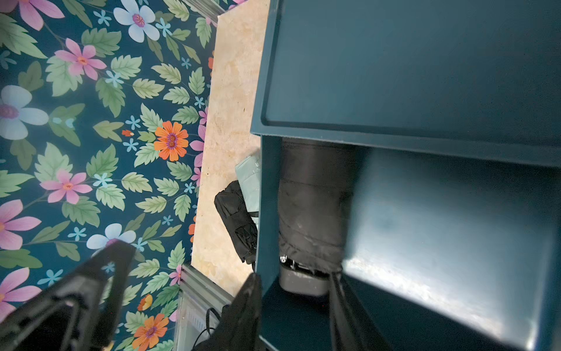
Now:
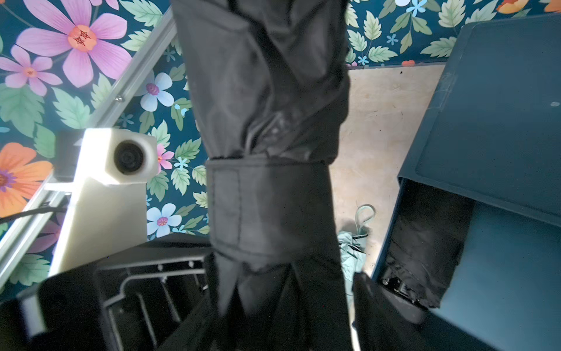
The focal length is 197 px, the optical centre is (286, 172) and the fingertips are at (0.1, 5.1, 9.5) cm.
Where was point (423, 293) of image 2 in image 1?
[315, 264]
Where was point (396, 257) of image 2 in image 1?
[281, 232]
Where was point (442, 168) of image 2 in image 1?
[287, 106]
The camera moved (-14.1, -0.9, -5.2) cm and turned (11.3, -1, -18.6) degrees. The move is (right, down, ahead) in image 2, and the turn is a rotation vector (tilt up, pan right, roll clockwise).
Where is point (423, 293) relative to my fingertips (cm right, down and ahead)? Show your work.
In image 1: (315, 264)
Lens distortion: small
With the camera's turn undone = (315, 264) rotated by (-11.3, 1, 18.6) degrees = (281, 322)
Shift in x = 281 - 423 = -142 px
Pixels from centre = 281 - 286 = -5 px
Depth = (focal length · move right - pixels from centre · move ahead) / shift = (197 · (-14.1) - (-5) · (-5.2)) / (-142) = (-2777.7 - 26) / (-142) = -2803.7 / (-142) = 19.7 cm
Right of the camera ≈ 13.6 cm
Down from the camera ≈ 11.4 cm
From the fingertips = (right, down, depth) - fingertips = (13.6, 11.4, 19.7) - (0.1, 5.1, 9.5) = (13.5, 6.3, 10.2) cm
Would the fingertips close on that exact spot? no
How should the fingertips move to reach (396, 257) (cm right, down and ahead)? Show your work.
In image 1: (281, 232)
Lens distortion: small
With the camera's turn undone = (281, 232) rotated by (-11.3, 1, 18.6) degrees = (257, 272)
Shift in x = 257 - 396 = -139 px
Pixels from centre = 257 - 286 = -29 px
Depth = (focal length · move right - pixels from centre · move ahead) / shift = (197 · (-14.1) - (-29) · (-5.2)) / (-139) = (-2777.7 - 150.8) / (-139) = -2928.5 / (-139) = 21.1 cm
Right of the camera ≈ 11.8 cm
Down from the camera ≈ 8.5 cm
From the fingertips = (right, down, depth) - fingertips = (11.8, 8.5, 21.1) - (0.1, 5.1, 9.5) = (11.7, 3.4, 11.6) cm
Would the fingertips close on that exact spot? no
